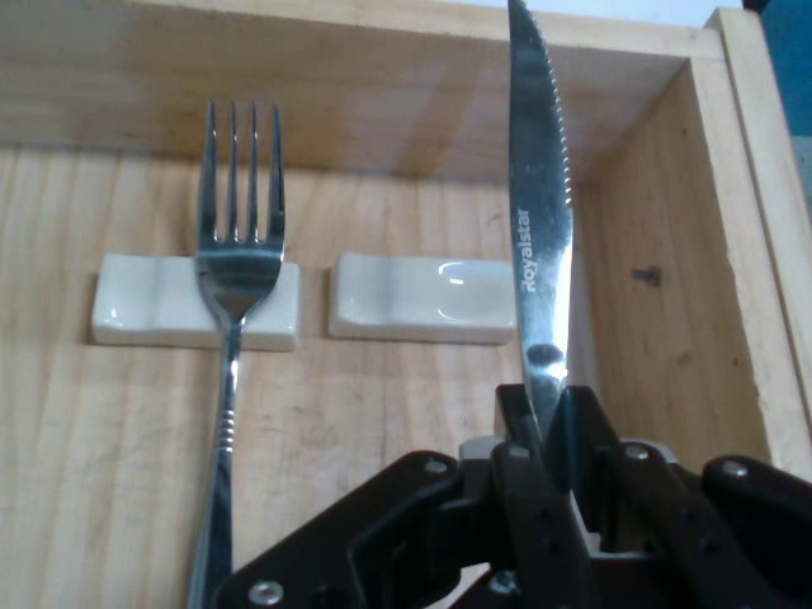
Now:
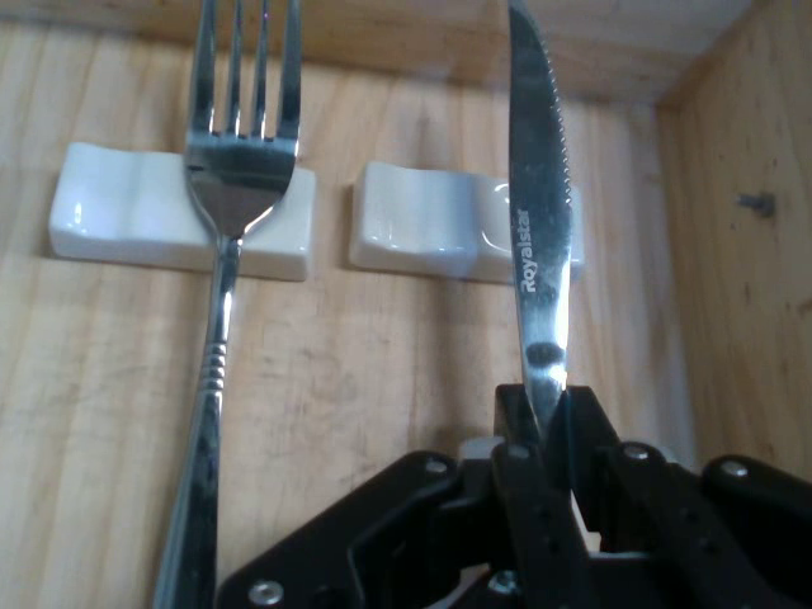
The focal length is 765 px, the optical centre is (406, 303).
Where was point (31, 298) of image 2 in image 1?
[78, 378]
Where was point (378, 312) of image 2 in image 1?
[354, 373]
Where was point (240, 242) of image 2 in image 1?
[241, 324]
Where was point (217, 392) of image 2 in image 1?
[228, 448]
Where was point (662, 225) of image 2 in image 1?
[585, 287]
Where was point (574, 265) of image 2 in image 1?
[509, 328]
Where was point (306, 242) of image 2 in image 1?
[293, 321]
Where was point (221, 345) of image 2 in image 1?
[230, 411]
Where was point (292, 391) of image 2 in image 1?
[287, 441]
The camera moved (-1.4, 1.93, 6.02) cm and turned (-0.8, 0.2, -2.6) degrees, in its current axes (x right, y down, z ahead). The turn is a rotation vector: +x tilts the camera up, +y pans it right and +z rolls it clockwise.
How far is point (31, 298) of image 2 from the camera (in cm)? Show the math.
Match in image 1: (78, 378)
Lens distortion: small
Corrected for the turn = (78, 378) rotated by (0.8, -0.2, 2.6) degrees = (72, 352)
Shift in y = 352 - 298 = 54 px
Pixels from centre = 352 - 303 = 49 px
Depth = (focal length * move down - pixels from centre * move ahead) / shift = (765 * 1.93 - 49 * 6.02) / 54 = (1476.45 - 294.98) / 54 = 1181.47 / 54 = 21.9 cm
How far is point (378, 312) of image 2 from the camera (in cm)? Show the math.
Match in image 1: (354, 373)
Lens distortion: small
Corrected for the turn = (354, 373) rotated by (0.8, -0.2, 2.6) degrees = (349, 360)
Shift in y = 360 - 312 = 48 px
Pixels from centre = 360 - 303 = 57 px
Depth = (focal length * move down - pixels from centre * move ahead) / shift = (765 * 1.93 - 57 * 6.02) / 48 = (1476.45 - 343.14) / 48 = 1133.31 / 48 = 23.6 cm
